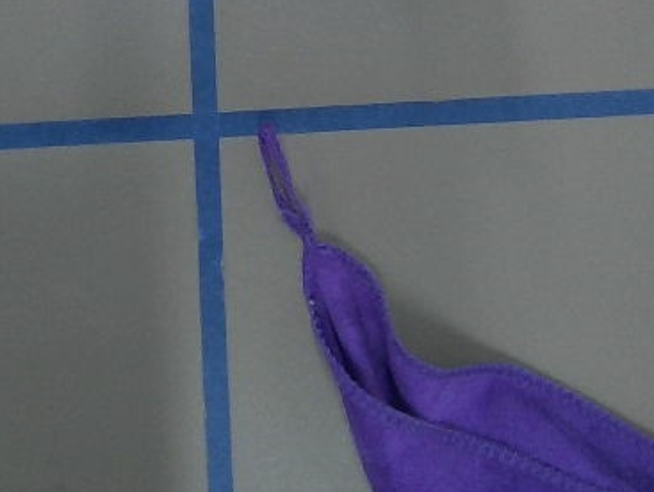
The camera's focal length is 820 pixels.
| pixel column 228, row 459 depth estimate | 32.8 cm |
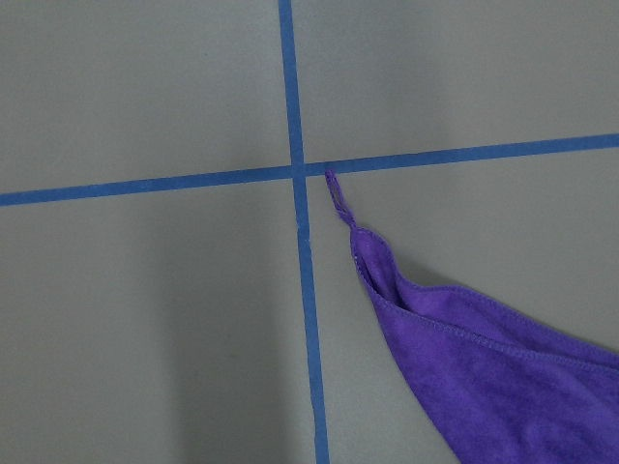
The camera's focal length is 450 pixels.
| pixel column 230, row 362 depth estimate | 34.8 cm |
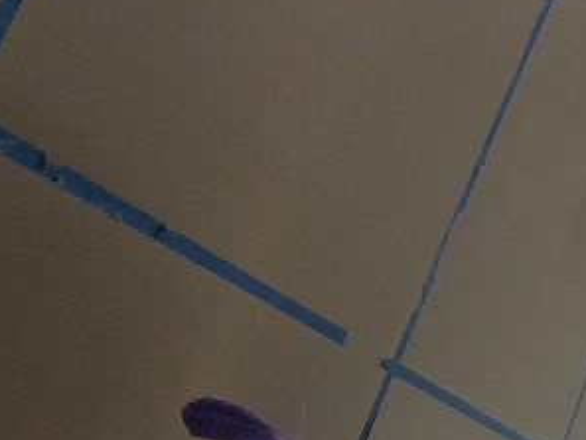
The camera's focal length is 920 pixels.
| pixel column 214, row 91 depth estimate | 49.1 cm |
